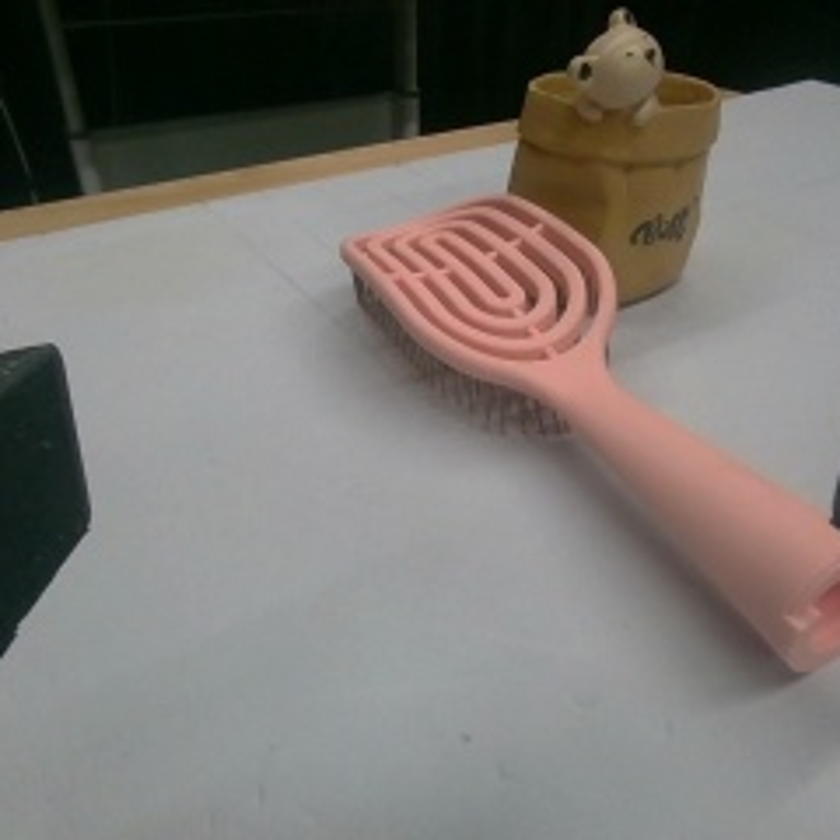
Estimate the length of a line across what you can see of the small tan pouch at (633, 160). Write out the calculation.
Physical span ≈ 8.4 cm
Opposite edges: (547, 74), (698, 225)
Span in pixels = √((698 - 547)² + (225 - 74)²) = 214 px
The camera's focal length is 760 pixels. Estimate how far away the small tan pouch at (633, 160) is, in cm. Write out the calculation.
Depth = focal length · physical span / span in pixels = 760 · 8.4 / 214 = 29.8 cm
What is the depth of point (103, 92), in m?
1.53
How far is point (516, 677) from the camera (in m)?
0.17
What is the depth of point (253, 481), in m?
0.22
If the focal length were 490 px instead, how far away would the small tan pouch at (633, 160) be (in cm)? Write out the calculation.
Depth = focal length · physical span / span in pixels = 490 · 8.4 / 214 = 19.2 cm
